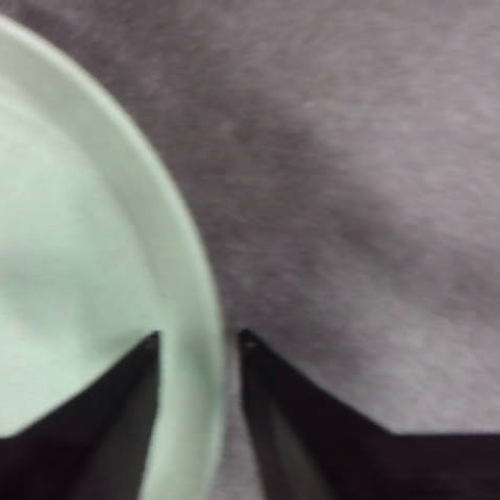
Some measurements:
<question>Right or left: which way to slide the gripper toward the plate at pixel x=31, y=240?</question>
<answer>Left</answer>
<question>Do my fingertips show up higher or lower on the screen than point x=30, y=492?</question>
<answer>Higher</answer>
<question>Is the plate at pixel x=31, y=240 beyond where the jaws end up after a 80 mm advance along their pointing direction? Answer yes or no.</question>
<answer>No</answer>
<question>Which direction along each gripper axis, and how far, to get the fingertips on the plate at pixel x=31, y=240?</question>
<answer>55 mm left, 20 mm up, 32 mm forward</answer>
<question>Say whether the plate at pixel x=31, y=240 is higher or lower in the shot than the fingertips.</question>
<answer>Higher</answer>
